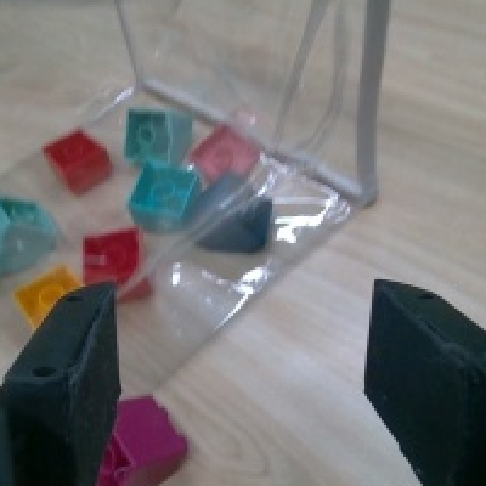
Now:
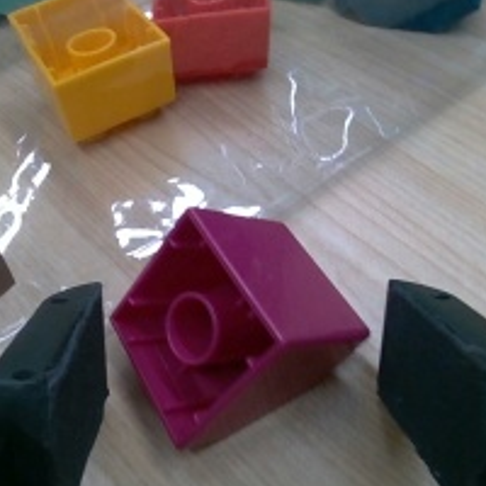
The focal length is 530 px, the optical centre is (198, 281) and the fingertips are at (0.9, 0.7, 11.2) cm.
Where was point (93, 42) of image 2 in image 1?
[53, 296]
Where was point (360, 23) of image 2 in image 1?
[206, 249]
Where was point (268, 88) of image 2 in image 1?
[156, 302]
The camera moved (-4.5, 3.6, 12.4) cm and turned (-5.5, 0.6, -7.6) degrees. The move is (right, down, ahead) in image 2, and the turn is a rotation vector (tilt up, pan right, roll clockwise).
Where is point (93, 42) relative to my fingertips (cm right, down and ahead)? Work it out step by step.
Same point in image 1: (53, 296)
Lens distortion: small
Corrected for the turn = (53, 296) rotated by (5.5, -0.6, 7.6) degrees = (49, 225)
Disparity in y = 225 − 42 = 183 px
Pixels from centre = 225 − 281 = -56 px
Depth = (focal length × move down − pixels from centre × move ahead) / disparity = (530 × 3.6 − (-56) × 12.4) / 183 = (1908 − (-694.4)) / 183 = 2602.4 / 183 = 14.2 cm
Right of the camera = (x − centre x) × depth / focal length = (93 − 198) × 14.2 / 530 = -2.8 cm
Down from the camera = (y − centre y) × depth / focal length = (42 − 281) × 14.2 / 530 = -6.4 cm
From the fingertips = (right, down, depth) − fingertips = (-2.8, -6.4, 14.2) − (0.9, 0.7, 11.2) = (-3.7, -7.1, 3.0) cm
Between the fingers? no
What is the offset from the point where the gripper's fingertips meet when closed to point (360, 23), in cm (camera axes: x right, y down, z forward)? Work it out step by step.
Same point in image 1: (206, 249)
Lens distortion: small
Corrected for the turn = (206, 249) rotated by (5.5, -0.6, 7.6) degrees = (208, 199)
Disparity in y = 199 − 23 = 176 px
Pixels from centre = 199 − 281 = -82 px
Depth = (focal length × move down − pixels from centre × move ahead) / disparity = (530 × 3.6 − (-82) × 12.4) / 176 = (1908 − (-1016.8)) / 176 = 2924.8 / 176 = 16.6 cm
Right of the camera = (x − centre x) × depth / focal length = (360 − 198) × 16.6 / 530 = 5.1 cm
Down from the camera = (y − centre y) × depth / focal length = (23 − 281) × 16.6 / 530 = -8.1 cm
From the fingertips = (right, down, depth) − fingertips = (5.1, -8.1, 16.6) − (0.9, 0.7, 11.2) = (4.2, -8.8, 5.4) cm
Between the fingers? no
